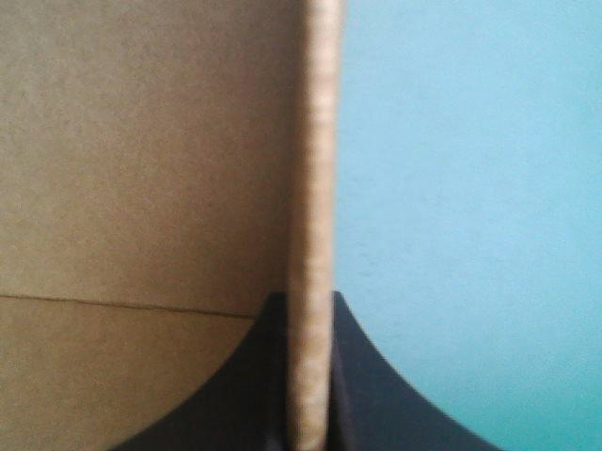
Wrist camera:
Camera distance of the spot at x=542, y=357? 32 centimeters.
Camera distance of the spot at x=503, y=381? 32 centimeters.
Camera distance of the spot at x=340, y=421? 7 centimeters.
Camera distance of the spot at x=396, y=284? 31 centimeters.
